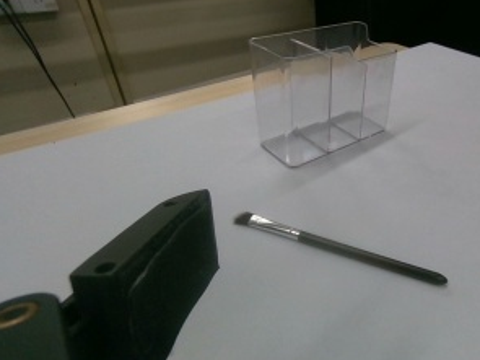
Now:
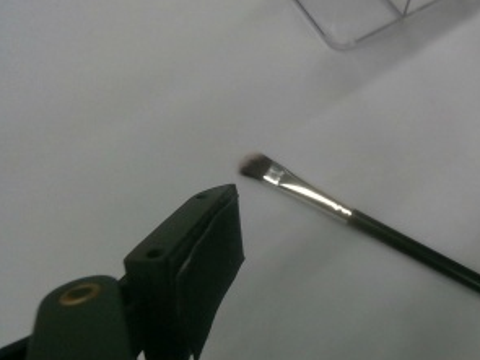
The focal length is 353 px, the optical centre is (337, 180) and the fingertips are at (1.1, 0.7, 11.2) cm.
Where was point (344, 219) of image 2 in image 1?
[295, 237]
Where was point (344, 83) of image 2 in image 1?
[295, 182]
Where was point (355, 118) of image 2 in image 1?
[302, 195]
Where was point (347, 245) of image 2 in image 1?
[299, 250]
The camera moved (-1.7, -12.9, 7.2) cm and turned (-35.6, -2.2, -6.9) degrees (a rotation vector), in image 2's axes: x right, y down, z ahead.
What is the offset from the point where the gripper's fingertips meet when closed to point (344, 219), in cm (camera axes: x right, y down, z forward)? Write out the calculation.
Same point in image 1: (295, 237)
Lens distortion: small
With the camera's turn undone = (295, 237) rotated by (35.6, 2.2, 6.9) degrees = (313, 0)
Shift in y = 0 - 219 = -219 px
Pixels from centre = 0 - 180 = -180 px
Depth = (focal length · move down - pixels from centre · move ahead) / shift = (353 · (-12.9) - (-180) · 7.2) / (-219) = (-4553.7 - (-1296)) / (-219) = -3257.7 / (-219) = 14.9 cm
Right of the camera = (x - centre x) · depth / focal length = (344 - 337) · 14.9 / 353 = 0.3 cm
Down from the camera = (y - centre y) · depth / focal length = (219 - 180) · 14.9 / 353 = 1.6 cm
From the fingertips = (right, down, depth) - fingertips = (0.3, 1.6, 14.9) - (1.1, 0.7, 11.2) = (-0.8, 0.9, 3.7) cm
Between the fingers? no
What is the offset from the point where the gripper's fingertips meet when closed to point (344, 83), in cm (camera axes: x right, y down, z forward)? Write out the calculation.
Same point in image 1: (295, 182)
Lens distortion: small
With the camera's turn undone = (295, 182) rotated by (35.6, 2.2, 6.9) degrees = (317, -75)
Shift in y = -75 - 83 = -158 px
Pixels from centre = -75 - 180 = -255 px
Depth = (focal length · move down - pixels from centre · move ahead) / shift = (353 · (-12.9) - (-255) · 7.2) / (-158) = (-4553.7 - (-1836)) / (-158) = -2717.7 / (-158) = 17.2 cm
Right of the camera = (x - centre x) · depth / focal length = (344 - 337) · 17.2 / 353 = 0.3 cm
Down from the camera = (y - centre y) · depth / focal length = (83 - 180) · 17.2 / 353 = -4.7 cm
From the fingertips = (right, down, depth) - fingertips = (0.3, -4.7, 17.2) - (1.1, 0.7, 11.2) = (-0.8, -5.4, 6.0) cm
Between the fingers? no
